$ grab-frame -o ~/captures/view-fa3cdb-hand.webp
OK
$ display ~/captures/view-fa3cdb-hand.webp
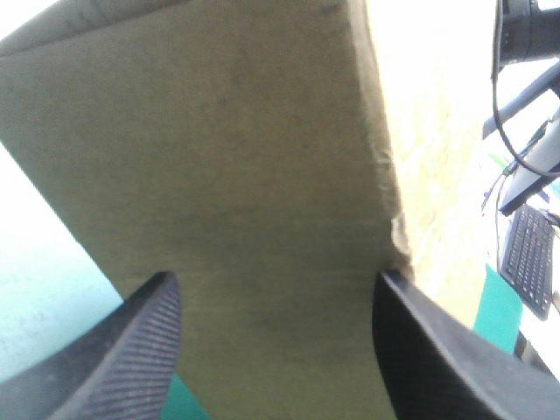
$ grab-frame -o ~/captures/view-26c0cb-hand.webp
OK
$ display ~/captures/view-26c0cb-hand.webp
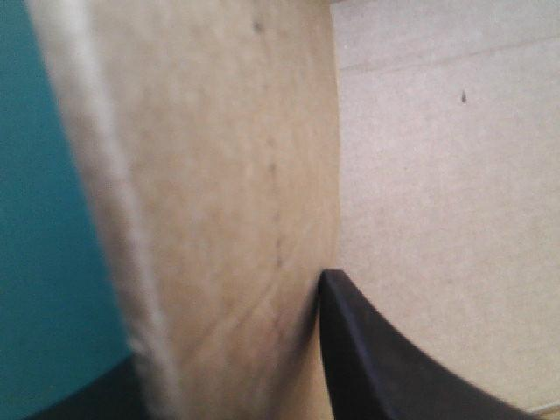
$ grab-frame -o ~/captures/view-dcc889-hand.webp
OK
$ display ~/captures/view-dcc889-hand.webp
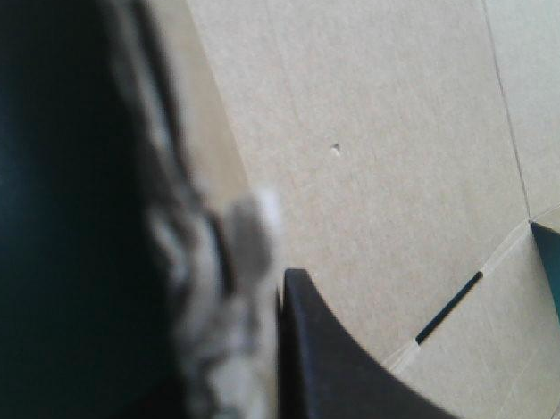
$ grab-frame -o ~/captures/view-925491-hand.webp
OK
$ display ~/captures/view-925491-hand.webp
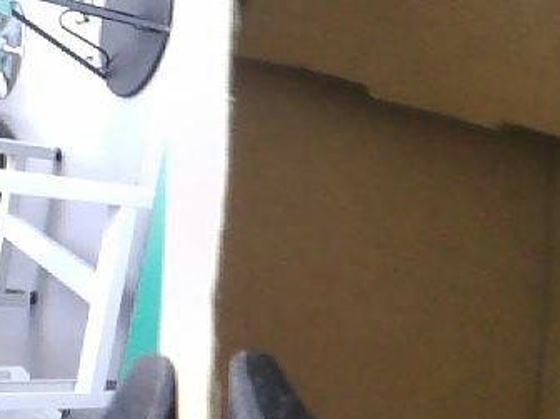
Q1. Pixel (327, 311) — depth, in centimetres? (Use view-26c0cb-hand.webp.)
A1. 10.4 centimeters

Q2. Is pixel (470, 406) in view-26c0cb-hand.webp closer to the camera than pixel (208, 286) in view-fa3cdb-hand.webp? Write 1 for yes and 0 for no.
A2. 1

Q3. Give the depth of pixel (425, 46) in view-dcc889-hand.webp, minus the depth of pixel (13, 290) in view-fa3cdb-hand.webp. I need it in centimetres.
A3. -15.9 centimeters

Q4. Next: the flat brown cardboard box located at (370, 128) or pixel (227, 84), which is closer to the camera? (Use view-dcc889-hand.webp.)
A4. pixel (227, 84)

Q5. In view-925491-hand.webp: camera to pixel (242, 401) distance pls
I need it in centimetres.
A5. 10.1 centimeters

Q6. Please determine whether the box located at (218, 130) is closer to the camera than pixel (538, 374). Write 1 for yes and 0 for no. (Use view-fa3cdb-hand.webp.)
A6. 0

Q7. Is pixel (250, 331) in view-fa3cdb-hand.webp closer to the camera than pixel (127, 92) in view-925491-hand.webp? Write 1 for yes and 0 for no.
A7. 1

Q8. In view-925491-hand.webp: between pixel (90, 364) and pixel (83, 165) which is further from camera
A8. pixel (83, 165)

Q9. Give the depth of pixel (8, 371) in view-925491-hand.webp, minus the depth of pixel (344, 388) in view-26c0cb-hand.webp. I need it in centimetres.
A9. 275.9 centimeters

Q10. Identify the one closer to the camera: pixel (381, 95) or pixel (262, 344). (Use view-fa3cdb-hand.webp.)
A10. pixel (381, 95)

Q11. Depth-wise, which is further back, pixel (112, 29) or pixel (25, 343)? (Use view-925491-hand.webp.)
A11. pixel (25, 343)

